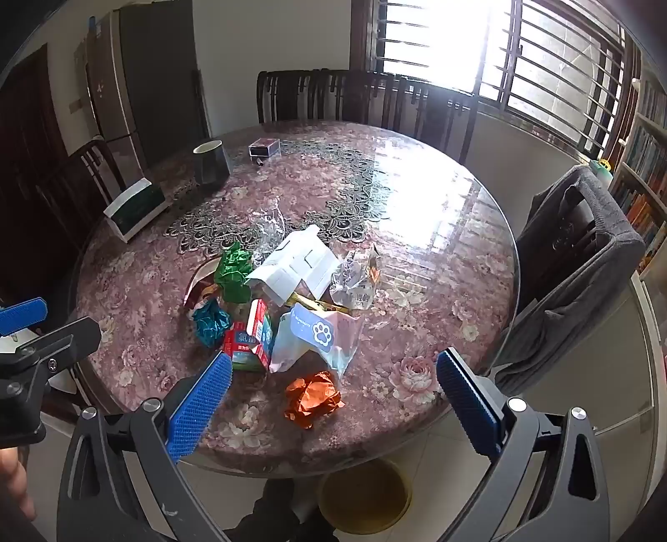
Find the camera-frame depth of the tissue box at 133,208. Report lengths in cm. 44.0 centimetres
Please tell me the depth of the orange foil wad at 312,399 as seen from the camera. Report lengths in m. 0.251 metres
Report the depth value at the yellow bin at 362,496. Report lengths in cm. 69.3 centimetres
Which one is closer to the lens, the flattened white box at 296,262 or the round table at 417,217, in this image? the flattened white box
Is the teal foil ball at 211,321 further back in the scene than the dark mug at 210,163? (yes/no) no
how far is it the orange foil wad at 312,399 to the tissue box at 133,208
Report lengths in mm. 555 millimetres
